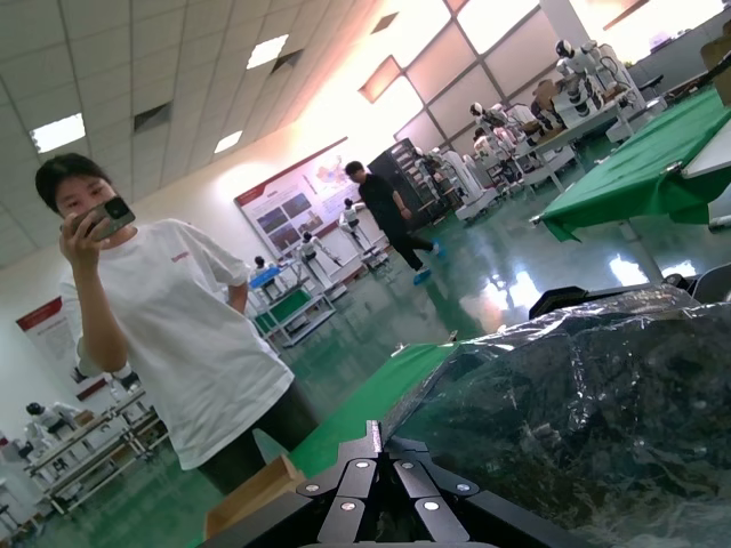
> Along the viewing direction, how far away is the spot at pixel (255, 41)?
5.80 m.
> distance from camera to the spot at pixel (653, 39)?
5.72 m.
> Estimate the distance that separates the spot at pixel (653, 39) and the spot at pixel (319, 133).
6.03 m.
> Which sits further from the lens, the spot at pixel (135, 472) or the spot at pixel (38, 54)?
The spot at pixel (135, 472).
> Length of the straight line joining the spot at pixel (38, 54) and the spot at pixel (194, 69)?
1.96 m.
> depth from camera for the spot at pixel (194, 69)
5.48 m.
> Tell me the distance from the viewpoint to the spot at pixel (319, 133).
9.52 m.
